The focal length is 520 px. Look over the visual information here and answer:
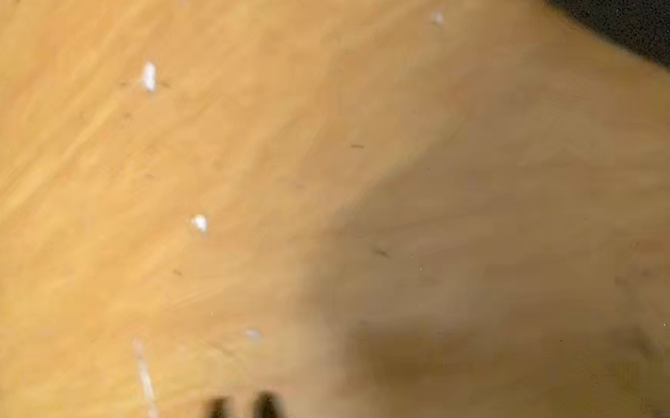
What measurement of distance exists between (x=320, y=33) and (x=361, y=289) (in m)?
0.054

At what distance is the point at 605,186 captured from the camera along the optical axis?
9.7 centimetres

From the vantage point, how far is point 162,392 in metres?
0.140

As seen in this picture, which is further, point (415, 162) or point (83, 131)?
point (83, 131)

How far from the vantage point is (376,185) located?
0.113 meters

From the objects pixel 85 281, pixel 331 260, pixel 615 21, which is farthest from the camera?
pixel 85 281

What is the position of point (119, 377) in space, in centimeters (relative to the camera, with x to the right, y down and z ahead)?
(-6.3, 4.6, 14.7)

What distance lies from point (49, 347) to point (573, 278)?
0.150m

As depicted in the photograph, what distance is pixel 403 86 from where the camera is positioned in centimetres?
11.1

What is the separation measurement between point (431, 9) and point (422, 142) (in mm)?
25

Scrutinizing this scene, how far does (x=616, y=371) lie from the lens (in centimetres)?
9.7

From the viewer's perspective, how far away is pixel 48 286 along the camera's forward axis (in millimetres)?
162

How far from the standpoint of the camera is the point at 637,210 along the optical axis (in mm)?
96

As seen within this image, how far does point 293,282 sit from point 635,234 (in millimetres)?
63

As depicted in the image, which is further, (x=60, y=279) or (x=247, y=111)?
(x=60, y=279)

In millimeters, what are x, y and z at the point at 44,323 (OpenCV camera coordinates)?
(-98, 37, 164)

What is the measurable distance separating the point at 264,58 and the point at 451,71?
4.5 centimetres

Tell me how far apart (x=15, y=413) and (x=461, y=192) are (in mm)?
164

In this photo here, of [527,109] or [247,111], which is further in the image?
[247,111]

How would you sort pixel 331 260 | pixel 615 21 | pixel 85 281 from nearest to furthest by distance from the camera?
pixel 615 21 < pixel 331 260 < pixel 85 281

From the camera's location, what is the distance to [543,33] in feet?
0.326

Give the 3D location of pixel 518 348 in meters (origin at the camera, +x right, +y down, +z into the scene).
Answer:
(0.030, 0.022, 0.103)

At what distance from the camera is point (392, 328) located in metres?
0.112
